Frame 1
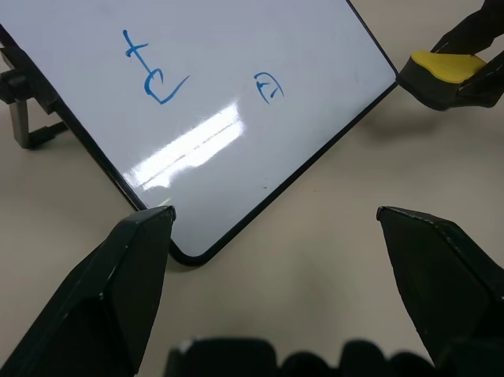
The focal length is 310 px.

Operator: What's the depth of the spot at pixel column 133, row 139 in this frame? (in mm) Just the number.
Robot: 159
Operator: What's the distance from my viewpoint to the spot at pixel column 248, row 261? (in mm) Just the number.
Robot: 177
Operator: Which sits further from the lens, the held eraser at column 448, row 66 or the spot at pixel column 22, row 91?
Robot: held eraser at column 448, row 66
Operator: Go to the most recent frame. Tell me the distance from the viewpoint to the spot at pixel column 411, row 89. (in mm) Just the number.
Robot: 187
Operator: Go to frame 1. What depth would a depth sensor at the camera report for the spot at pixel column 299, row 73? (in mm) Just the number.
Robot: 231
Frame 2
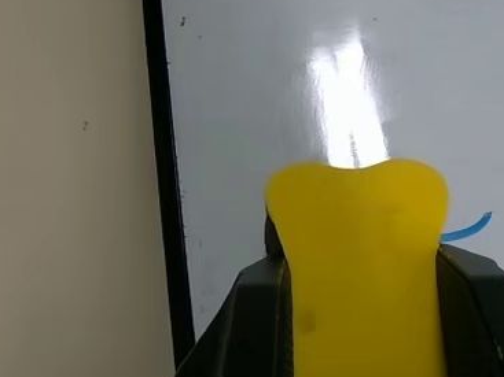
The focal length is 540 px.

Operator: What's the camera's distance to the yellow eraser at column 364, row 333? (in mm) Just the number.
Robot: 82
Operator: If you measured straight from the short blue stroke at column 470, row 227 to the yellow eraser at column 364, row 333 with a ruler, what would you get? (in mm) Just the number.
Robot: 54
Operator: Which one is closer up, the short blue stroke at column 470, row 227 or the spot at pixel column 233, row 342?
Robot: spot at pixel column 233, row 342
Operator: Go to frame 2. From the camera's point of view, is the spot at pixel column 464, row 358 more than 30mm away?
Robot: yes
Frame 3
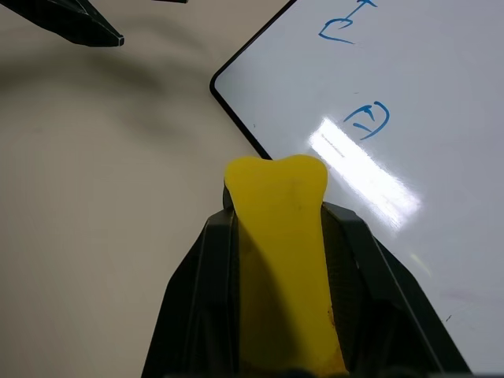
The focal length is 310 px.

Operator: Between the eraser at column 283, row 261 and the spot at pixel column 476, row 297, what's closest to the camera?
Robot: eraser at column 283, row 261
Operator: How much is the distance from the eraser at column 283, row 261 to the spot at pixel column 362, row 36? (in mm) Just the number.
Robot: 172
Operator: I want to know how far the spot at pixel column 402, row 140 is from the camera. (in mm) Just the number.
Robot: 167
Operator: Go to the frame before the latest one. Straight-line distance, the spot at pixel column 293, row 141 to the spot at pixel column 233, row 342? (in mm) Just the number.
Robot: 70
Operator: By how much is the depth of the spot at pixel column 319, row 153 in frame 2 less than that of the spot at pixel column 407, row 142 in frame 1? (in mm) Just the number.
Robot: 125
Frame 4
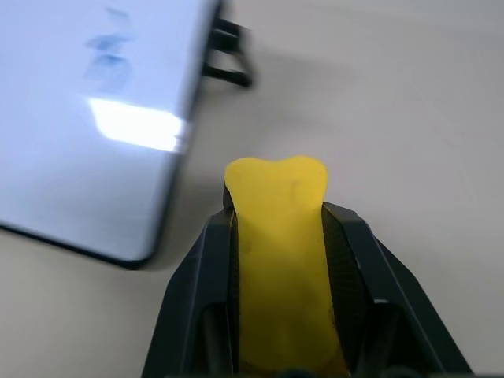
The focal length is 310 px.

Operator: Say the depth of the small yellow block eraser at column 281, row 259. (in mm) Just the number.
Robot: 88
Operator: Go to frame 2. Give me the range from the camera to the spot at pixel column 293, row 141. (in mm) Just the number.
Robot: 131
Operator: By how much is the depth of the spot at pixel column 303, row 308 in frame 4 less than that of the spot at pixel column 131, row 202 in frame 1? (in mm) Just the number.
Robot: 70
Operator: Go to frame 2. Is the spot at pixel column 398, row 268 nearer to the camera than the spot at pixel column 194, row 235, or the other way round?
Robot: spot at pixel column 398, row 268
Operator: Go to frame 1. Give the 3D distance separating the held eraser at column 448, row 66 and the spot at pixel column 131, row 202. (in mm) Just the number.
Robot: 197
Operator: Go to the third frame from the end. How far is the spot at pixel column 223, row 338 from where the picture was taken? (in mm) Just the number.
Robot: 72
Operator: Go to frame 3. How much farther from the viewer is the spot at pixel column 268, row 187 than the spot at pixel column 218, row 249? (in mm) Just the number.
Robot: 24
